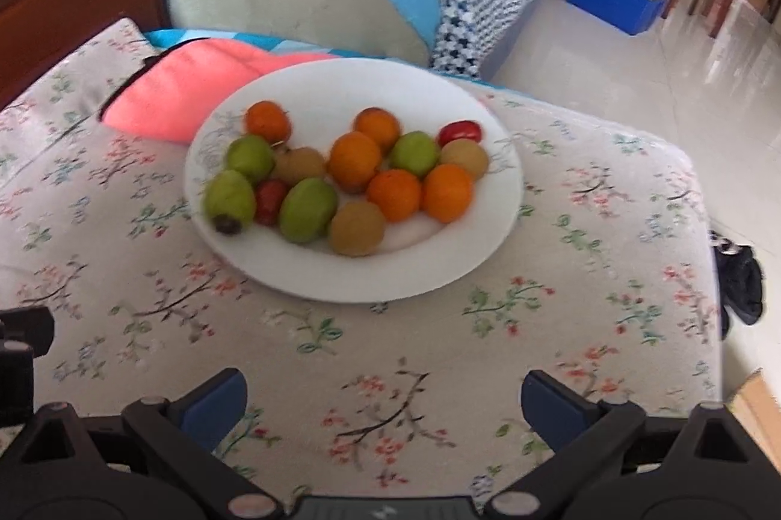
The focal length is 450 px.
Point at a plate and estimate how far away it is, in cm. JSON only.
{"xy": [420, 256], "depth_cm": 23.2}
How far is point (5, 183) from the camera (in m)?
0.267
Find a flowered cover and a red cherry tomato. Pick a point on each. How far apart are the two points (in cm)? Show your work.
Flowered cover: pixel (56, 210), depth ≈ 24.8 cm
Red cherry tomato: pixel (270, 194), depth ≈ 23.4 cm
Difference in the image plane ≈ 16.4 cm
Depth difference = 24.8 - 23.4 = 1.4 cm
Straight-line distance = √(difference in the image plane² + depth difference²) = √(16.4² + 1.4²) = 16.5 cm
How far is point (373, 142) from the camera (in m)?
0.244
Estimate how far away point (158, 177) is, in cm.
27.0
